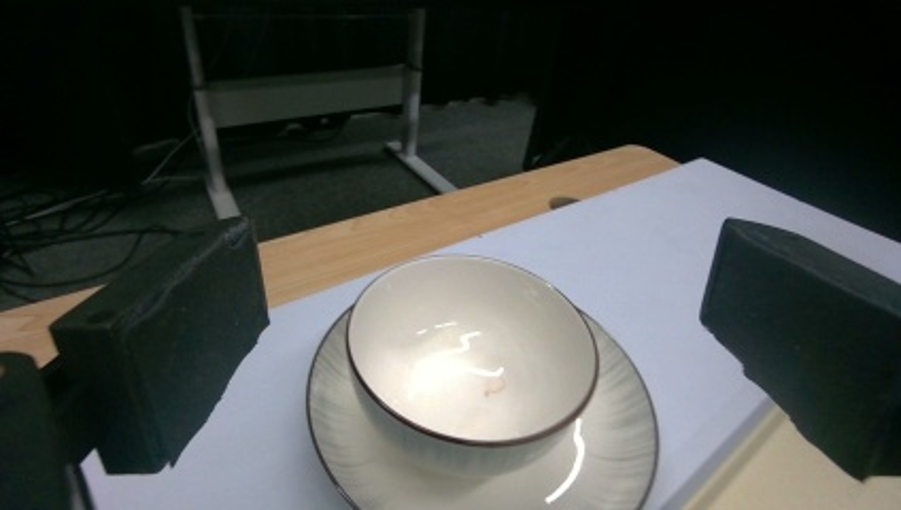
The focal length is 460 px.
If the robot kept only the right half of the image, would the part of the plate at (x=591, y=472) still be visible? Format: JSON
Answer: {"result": "yes"}
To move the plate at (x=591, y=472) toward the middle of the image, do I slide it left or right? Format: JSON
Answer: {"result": "left"}
